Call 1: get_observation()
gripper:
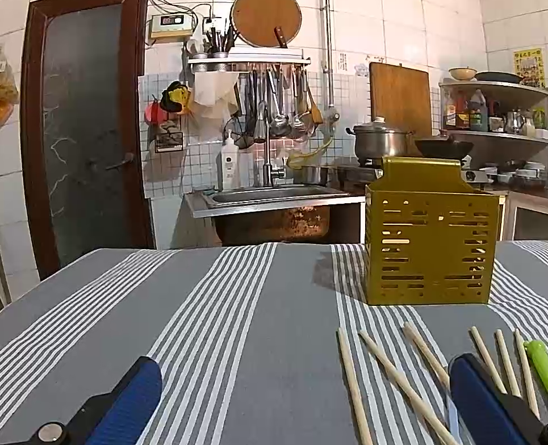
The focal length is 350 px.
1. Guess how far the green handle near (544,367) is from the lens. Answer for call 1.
20.5 cm, roughly.
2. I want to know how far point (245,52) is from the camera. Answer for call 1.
Approximately 156.9 cm.
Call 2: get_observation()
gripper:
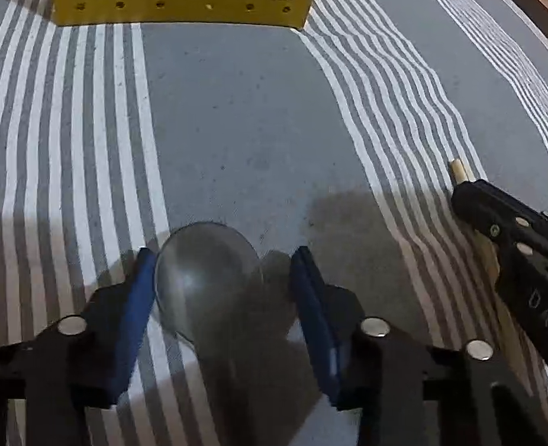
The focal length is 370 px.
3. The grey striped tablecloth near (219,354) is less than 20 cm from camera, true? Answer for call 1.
No.
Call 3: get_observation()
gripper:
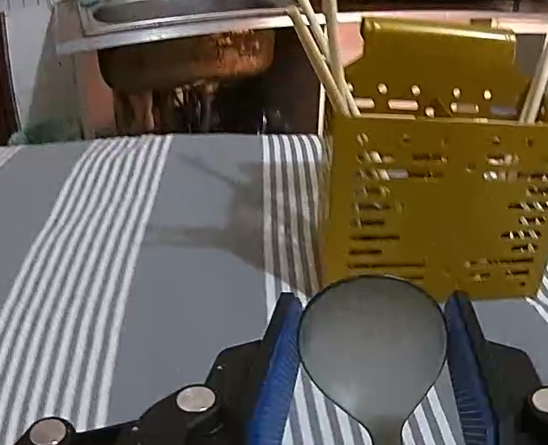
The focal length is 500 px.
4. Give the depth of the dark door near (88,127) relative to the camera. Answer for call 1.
The camera is 149.2 cm from the dark door near (88,127).
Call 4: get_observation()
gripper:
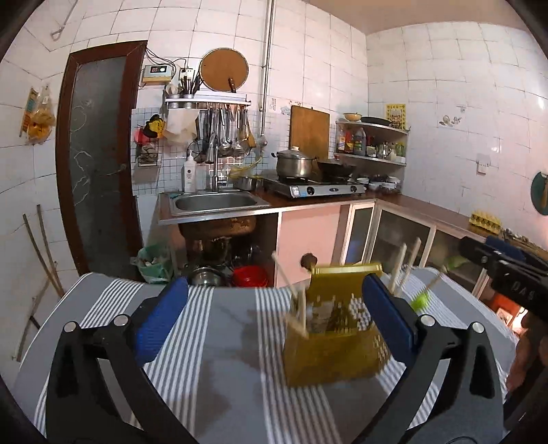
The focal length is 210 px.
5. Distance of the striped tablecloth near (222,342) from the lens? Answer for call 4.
The striped tablecloth near (222,342) sits about 30.2 cm away.
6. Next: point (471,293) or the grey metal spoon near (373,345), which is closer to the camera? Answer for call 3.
The grey metal spoon near (373,345) is in front.
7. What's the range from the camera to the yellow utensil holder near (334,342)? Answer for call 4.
Estimated at 19.4 cm.
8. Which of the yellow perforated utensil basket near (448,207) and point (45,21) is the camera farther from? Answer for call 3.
Looks like point (45,21).
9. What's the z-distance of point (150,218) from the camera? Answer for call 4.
Close to 132.1 cm.
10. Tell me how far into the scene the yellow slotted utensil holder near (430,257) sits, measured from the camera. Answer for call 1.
36.0 cm.
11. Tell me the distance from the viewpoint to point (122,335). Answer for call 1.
It's 32.6 cm away.
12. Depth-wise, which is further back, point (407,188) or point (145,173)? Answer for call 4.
point (407,188)
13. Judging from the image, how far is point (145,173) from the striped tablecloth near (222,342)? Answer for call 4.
Roughly 130.6 cm.
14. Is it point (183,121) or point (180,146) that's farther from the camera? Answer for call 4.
Probably point (180,146).
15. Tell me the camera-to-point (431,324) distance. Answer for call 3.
The camera is 11.4 cm from point (431,324).
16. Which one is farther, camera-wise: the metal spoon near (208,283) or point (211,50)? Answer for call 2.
Point (211,50) lies farther out.
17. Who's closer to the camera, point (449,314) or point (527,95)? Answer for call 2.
Pretty sure it's point (449,314).
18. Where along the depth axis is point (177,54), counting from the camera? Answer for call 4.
Roughly 102.5 cm from the viewpoint.
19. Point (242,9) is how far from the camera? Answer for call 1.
It's roughly 155.1 cm from the lens.
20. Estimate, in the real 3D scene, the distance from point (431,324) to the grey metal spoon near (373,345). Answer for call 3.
Close to 1.5 cm.
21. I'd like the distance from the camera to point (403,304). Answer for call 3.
That's 11.7 cm.
